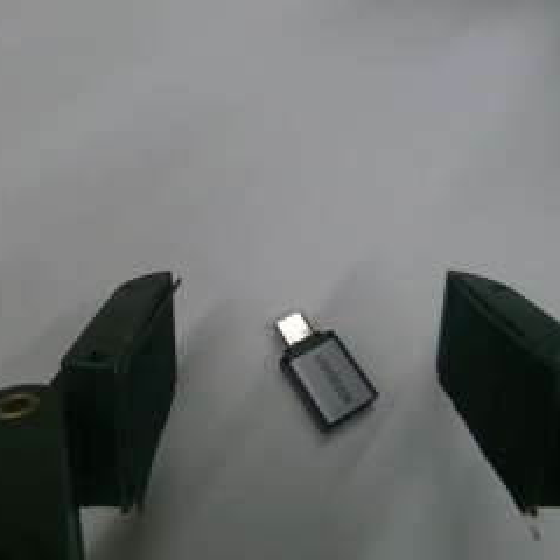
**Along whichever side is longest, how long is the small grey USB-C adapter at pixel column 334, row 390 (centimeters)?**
2.7 cm

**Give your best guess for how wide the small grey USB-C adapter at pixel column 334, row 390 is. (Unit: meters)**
0.014 m

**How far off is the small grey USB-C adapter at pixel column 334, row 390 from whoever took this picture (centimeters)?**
11.1 cm

